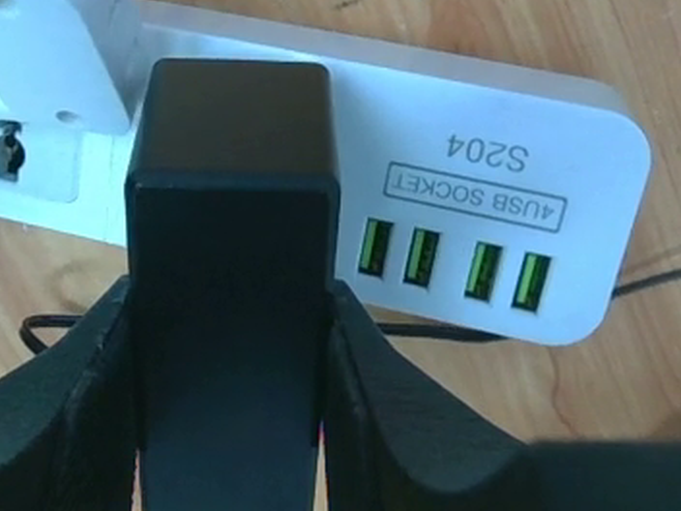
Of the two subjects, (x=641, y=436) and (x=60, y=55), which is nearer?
(x=60, y=55)

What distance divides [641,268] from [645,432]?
5.2cm

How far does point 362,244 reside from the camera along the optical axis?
174 millimetres

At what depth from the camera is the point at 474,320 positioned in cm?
17.8

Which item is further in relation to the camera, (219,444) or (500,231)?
(500,231)

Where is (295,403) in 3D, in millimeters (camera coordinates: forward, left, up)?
(131, 7, -23)

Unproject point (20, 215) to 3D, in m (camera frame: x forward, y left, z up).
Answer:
(0.180, 0.071, 0.009)

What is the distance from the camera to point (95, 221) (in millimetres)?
180

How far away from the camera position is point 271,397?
0.427ft

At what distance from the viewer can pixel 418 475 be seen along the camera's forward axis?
65 mm

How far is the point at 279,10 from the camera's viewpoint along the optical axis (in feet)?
0.65

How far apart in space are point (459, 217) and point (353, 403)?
3.14 inches

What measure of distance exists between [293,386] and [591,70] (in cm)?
12.2

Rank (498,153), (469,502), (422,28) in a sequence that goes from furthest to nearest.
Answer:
1. (422,28)
2. (498,153)
3. (469,502)

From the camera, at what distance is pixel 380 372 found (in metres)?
0.10

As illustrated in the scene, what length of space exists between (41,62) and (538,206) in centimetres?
9.8

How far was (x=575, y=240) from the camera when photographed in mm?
170

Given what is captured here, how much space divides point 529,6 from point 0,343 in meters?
0.17

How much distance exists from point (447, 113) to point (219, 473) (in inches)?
3.06

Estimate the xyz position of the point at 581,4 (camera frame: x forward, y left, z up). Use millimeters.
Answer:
(199, -57, 60)

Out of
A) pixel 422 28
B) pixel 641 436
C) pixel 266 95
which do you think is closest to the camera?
pixel 266 95

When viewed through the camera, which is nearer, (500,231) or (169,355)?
(169,355)

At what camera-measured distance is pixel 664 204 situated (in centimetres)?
22.1
